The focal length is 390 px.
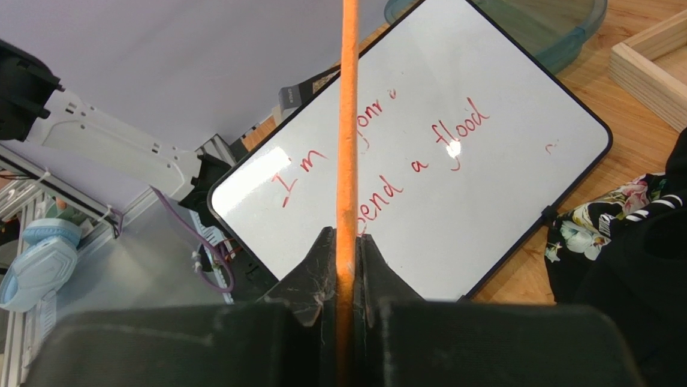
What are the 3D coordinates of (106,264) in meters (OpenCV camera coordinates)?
(-0.501, 0.150, 0.821)

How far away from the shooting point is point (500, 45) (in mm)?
483

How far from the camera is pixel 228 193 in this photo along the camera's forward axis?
459 millimetres

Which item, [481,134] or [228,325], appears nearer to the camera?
[228,325]

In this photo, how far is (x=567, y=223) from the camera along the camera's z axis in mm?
419

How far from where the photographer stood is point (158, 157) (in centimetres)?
52.9

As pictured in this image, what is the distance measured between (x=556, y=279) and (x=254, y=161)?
0.366 meters

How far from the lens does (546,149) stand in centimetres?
46.4

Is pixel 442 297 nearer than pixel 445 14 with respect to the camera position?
Yes

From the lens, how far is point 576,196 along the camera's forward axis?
0.474 m

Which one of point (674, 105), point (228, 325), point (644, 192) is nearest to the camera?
point (228, 325)

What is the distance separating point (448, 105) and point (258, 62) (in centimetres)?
52.5

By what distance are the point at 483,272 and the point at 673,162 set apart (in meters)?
0.211

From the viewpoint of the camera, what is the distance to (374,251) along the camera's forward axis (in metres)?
0.118

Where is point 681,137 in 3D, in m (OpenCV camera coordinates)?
(0.334, -0.056, 0.371)

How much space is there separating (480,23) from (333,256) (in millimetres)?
478

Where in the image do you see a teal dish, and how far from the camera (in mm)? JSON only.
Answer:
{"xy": [514, 6], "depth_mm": 721}

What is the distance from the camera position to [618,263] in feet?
1.079
